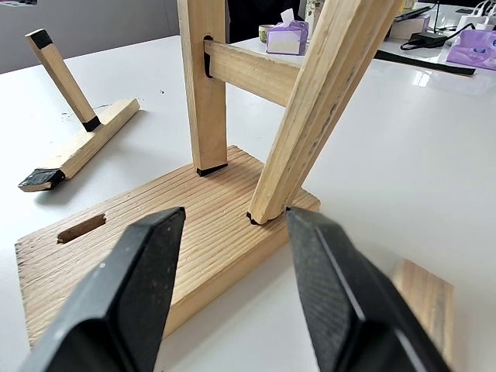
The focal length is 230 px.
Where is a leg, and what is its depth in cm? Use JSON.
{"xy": [202, 19], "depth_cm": 17.4}
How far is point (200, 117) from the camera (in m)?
0.210
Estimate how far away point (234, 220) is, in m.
0.194
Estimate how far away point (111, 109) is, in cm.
36.9
